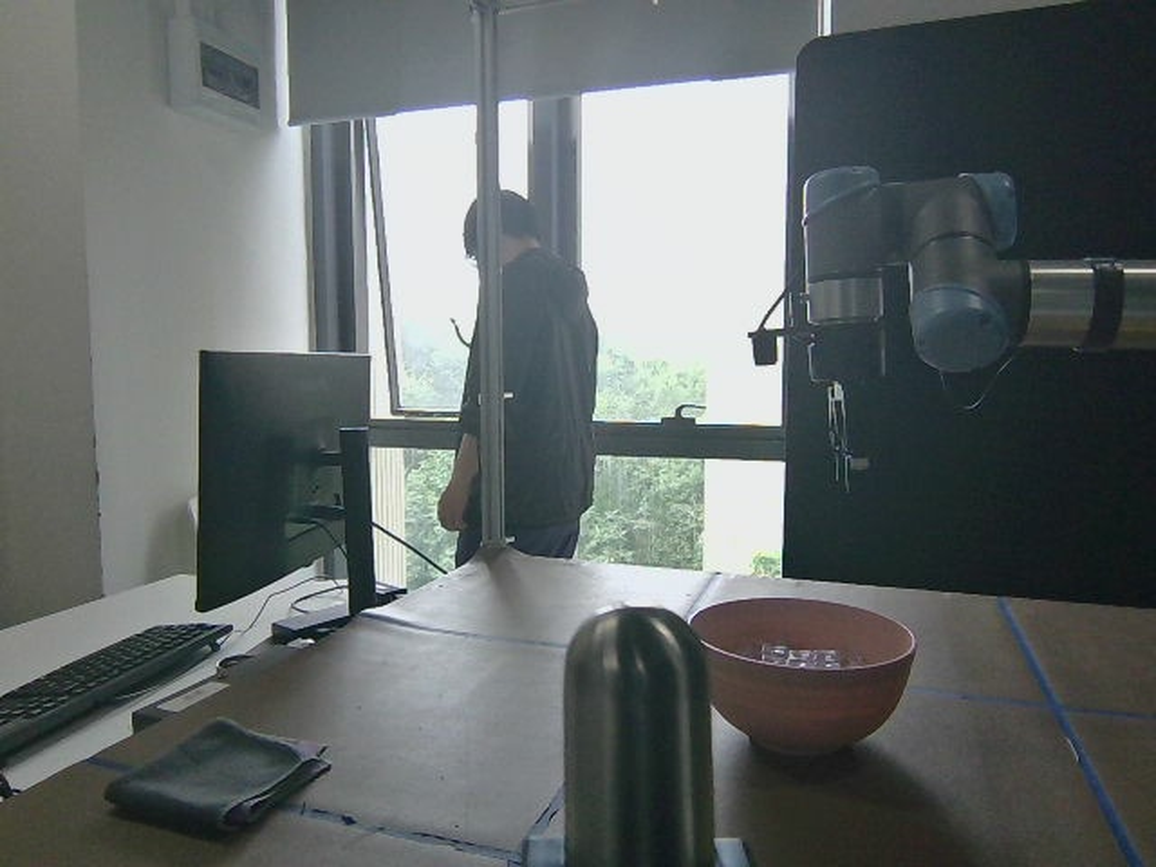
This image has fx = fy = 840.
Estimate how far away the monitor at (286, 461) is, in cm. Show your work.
True span ≈ 31.7 cm
Opposite edges: (286, 353), (286, 575)
Span in pixels = 575 - 353 = 222 px
Distance from the camera = focal length × true span / span in pixels = 840 × 31.7 / 222 = 119.9 cm
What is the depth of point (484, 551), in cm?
142.3
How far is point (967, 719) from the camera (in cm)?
78.8
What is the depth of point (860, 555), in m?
2.169
